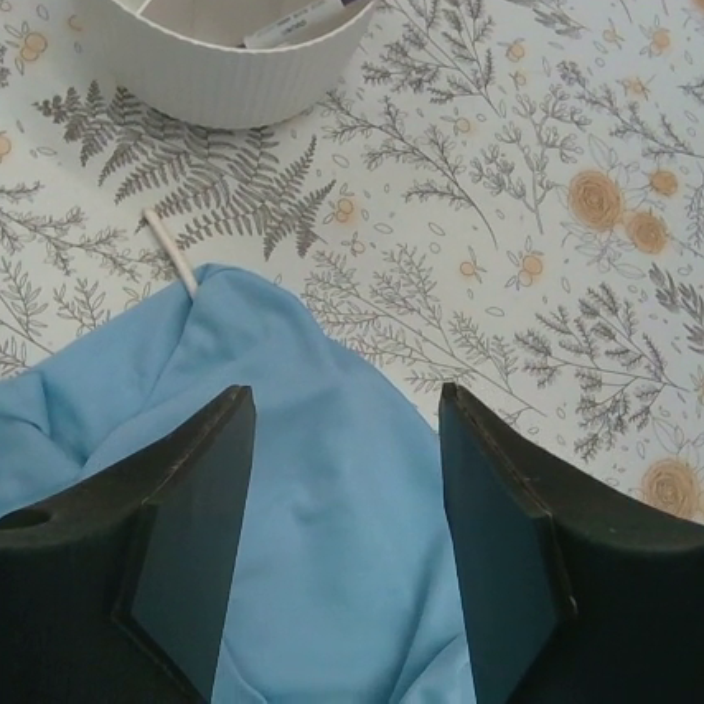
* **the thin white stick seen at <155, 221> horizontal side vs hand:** Left
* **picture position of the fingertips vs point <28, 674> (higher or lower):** Higher
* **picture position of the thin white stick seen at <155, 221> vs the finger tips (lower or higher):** Higher
